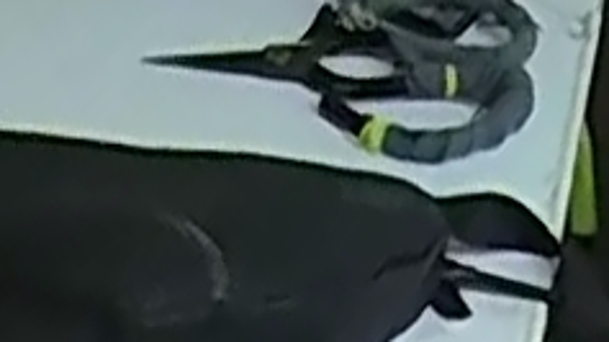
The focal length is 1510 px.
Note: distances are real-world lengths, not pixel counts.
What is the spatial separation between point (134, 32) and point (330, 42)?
0.101 m

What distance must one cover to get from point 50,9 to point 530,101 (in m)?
0.251

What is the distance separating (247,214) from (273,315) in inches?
1.95

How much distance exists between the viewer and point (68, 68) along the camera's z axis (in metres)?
0.745

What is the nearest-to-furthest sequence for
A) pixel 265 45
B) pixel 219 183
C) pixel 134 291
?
1. pixel 134 291
2. pixel 219 183
3. pixel 265 45

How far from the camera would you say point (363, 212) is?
0.597 metres

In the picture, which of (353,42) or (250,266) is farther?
(353,42)

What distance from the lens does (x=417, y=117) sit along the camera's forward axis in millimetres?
683

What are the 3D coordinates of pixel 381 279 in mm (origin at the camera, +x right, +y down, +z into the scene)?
(28, 40, 557)

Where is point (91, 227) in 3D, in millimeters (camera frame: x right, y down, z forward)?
(-77, 20, 544)

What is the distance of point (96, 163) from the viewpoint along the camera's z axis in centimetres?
61.7

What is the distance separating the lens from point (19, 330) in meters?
0.537

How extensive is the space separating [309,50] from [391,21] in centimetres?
4.1

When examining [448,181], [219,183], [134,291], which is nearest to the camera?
[134,291]

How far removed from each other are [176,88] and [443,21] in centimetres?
13.2

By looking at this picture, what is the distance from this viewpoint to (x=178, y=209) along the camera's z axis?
568 mm

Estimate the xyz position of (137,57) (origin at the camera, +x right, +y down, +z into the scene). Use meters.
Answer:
(-0.082, -0.055, 0.740)

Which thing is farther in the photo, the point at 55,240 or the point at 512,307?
the point at 512,307

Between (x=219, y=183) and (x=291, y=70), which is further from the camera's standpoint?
(x=291, y=70)

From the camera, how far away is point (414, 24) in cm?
72.0

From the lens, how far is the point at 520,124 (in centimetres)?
67.2

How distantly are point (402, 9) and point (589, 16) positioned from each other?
0.307 feet

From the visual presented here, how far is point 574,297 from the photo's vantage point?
1.071 m
